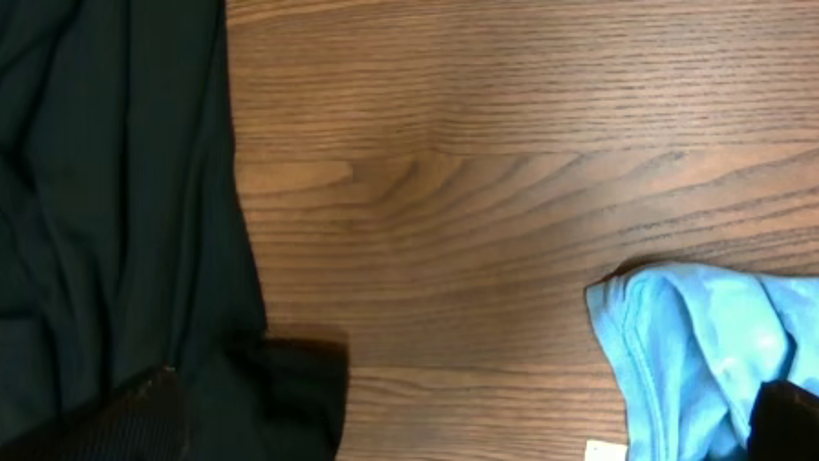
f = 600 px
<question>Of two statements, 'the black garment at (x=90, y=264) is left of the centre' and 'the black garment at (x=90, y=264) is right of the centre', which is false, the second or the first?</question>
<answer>The second</answer>
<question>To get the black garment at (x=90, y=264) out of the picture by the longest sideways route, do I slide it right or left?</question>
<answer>Right</answer>
